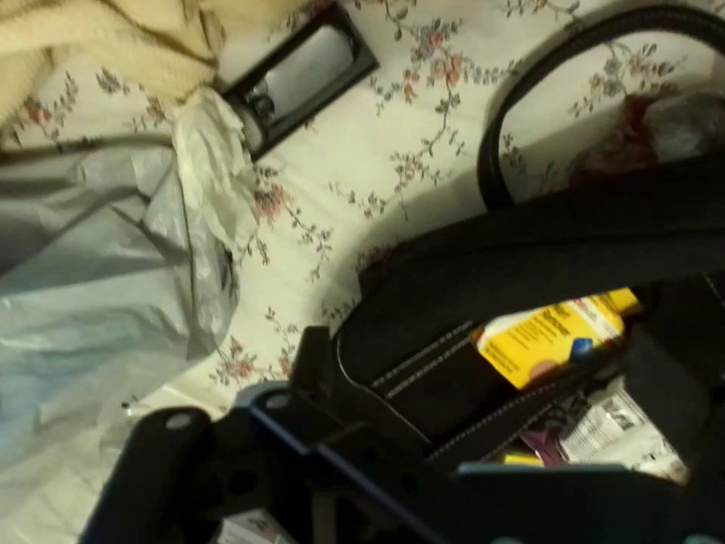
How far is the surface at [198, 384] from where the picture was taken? Around 59 centimetres.
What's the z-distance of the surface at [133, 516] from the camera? Looks like 8 centimetres.
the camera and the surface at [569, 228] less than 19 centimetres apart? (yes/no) no
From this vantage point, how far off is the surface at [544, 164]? Somewhere near 45 centimetres.
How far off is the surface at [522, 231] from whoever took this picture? About 35 centimetres from the camera.
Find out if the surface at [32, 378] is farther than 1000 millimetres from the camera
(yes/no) no
